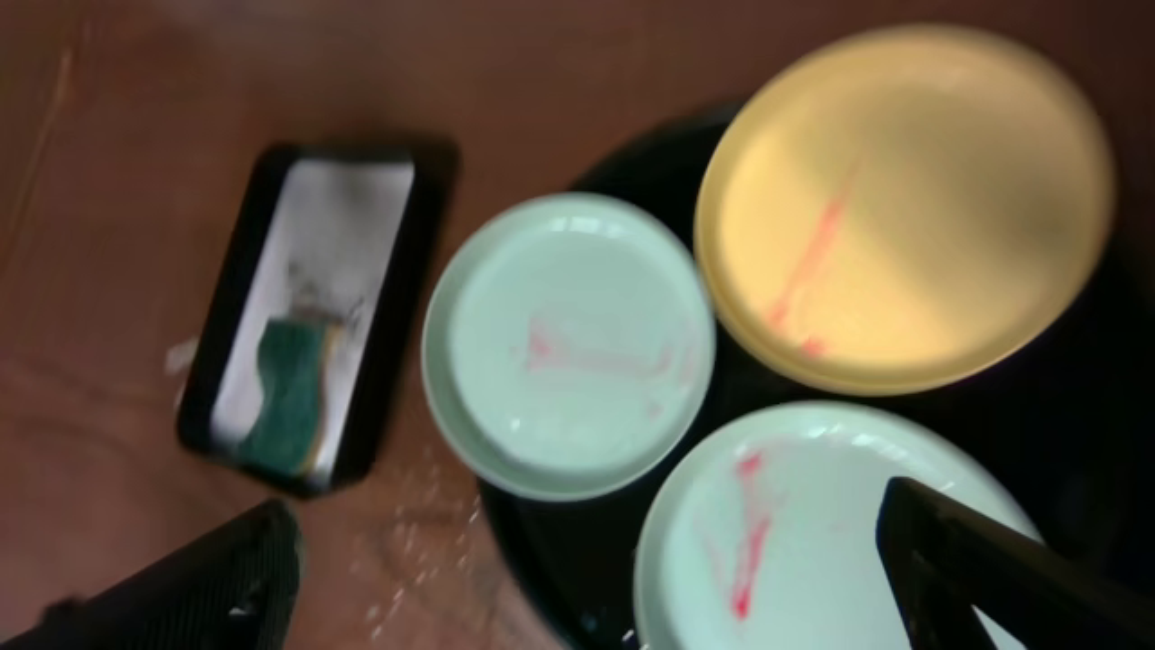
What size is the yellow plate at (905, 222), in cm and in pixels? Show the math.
True size ≈ 17.9 cm
Edges: (843, 43), (967, 374)
Size in pixels = sqrt((967 - 843)^2 + (374 - 43)^2) = 353 px
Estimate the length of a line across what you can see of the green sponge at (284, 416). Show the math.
True size ≈ 11.9 cm
Edges: (274, 470), (303, 320)
Size in pixels = sqrt((303 - 274)^2 + (470 - 320)^2) = 153 px
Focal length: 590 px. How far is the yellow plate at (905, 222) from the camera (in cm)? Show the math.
Distance from the camera = focal length * true size / size in pixels = 590 * 17.9 / 353 = 29.9 cm
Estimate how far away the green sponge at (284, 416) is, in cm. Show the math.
Distance from the camera = focal length * true size / size in pixels = 590 * 11.9 / 153 = 45.9 cm
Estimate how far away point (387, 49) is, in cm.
52.3
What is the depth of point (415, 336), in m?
0.44
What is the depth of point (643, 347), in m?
0.36
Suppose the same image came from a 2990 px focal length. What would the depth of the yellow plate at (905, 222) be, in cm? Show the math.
Distance from the camera = focal length * true size / size in pixels = 2990 * 17.9 / 353 = 151.6 cm
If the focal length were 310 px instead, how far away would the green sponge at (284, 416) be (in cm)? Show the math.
Distance from the camera = focal length * true size / size in pixels = 310 * 11.9 / 153 = 24.1 cm
